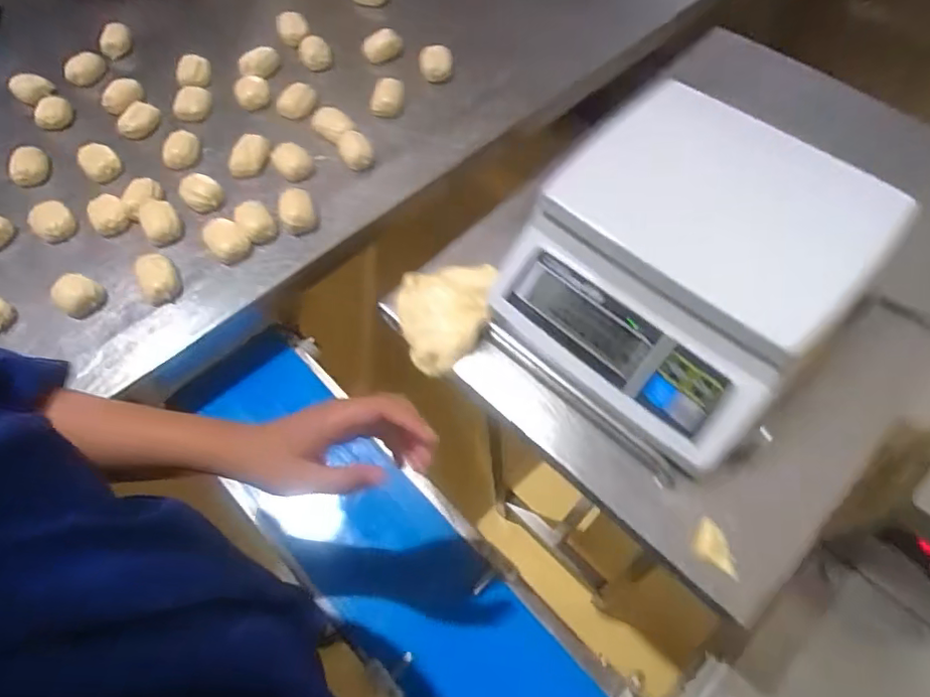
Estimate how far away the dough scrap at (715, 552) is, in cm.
45.2
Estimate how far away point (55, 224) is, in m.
0.760
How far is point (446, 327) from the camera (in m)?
0.555
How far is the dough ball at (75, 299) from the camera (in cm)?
70.5
